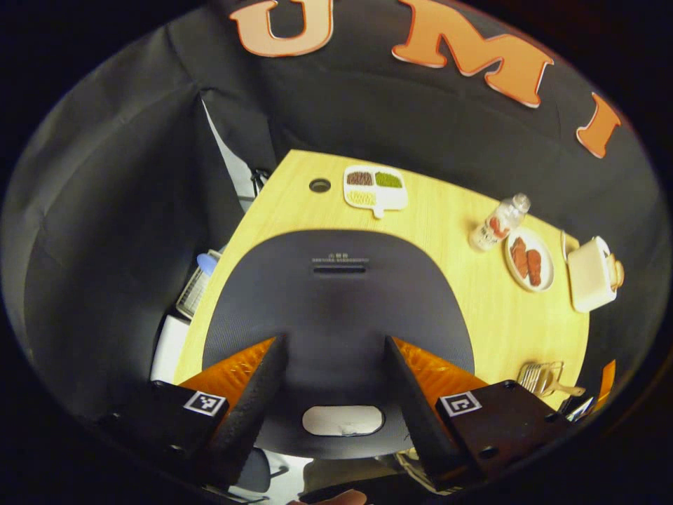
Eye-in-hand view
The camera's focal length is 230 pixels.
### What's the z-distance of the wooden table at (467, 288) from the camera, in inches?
16.6 inches.

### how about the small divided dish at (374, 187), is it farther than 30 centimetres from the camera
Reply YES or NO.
YES.

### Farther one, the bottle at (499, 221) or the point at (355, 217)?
The point at (355, 217).

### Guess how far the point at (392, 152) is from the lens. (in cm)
58.0 centimetres.

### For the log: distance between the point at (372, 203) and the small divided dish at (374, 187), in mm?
63 millimetres.

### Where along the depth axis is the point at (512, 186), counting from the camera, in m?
0.452 metres.

